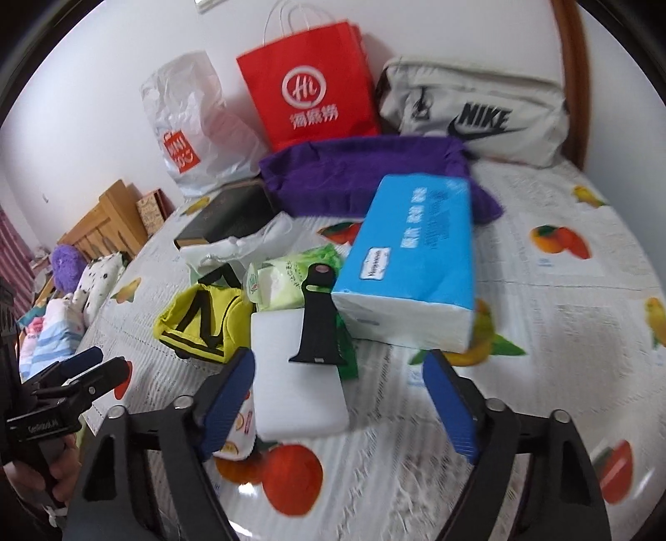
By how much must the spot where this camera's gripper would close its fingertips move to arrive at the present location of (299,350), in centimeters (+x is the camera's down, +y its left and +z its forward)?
(0.2, 2.4, 1.4)

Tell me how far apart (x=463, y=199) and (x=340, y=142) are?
33.1 centimetres

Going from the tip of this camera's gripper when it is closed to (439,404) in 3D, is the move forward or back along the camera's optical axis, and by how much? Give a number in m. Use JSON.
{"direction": "back", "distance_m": 0.042}

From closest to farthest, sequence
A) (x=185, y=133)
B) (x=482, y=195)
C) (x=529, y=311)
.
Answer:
(x=529, y=311), (x=482, y=195), (x=185, y=133)

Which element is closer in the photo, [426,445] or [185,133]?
[426,445]

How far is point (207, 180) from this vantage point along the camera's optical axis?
479 mm

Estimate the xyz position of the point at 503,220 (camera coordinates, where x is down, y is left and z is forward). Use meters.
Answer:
(-0.071, -0.186, 0.242)

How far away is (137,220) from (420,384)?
1.111 metres

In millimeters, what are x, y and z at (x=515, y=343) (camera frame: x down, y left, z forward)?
(44, -131, 155)

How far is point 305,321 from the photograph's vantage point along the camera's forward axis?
159mm

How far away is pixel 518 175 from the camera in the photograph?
303 millimetres

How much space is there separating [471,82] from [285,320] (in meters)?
0.452

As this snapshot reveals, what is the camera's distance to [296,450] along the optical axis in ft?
0.470

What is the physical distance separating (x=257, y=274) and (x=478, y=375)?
7.22 inches

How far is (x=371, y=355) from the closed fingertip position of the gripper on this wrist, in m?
0.059

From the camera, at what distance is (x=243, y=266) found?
0.760 ft

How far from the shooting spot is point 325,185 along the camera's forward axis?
36.8cm

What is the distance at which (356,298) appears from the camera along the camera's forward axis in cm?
15.4

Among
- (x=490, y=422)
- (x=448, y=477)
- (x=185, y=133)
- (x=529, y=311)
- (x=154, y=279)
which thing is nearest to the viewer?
(x=490, y=422)

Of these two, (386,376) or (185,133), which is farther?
(185,133)

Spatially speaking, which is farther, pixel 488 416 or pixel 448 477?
pixel 448 477

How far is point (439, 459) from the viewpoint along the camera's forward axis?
0.392ft

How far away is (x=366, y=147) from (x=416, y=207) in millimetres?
298

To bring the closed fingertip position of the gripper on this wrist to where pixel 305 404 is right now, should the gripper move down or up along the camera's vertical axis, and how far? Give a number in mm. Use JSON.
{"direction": "down", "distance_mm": 30}

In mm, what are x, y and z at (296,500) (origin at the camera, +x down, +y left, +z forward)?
(139, 27, 118)

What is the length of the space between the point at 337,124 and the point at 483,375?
0.472 metres

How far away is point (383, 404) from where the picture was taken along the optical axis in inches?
6.06
